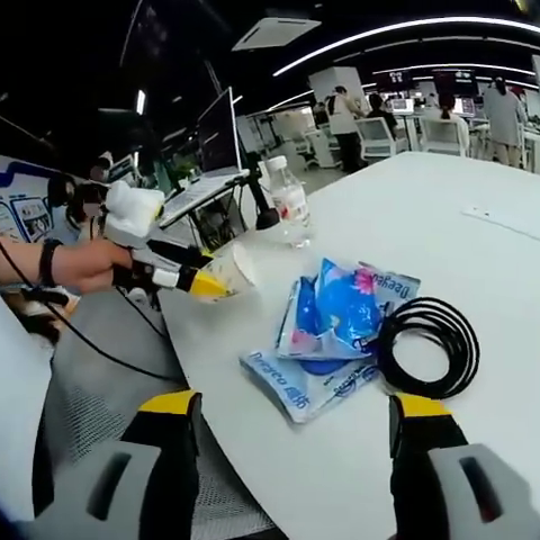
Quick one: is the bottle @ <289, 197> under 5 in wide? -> Yep.
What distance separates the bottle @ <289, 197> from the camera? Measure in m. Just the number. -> 0.396
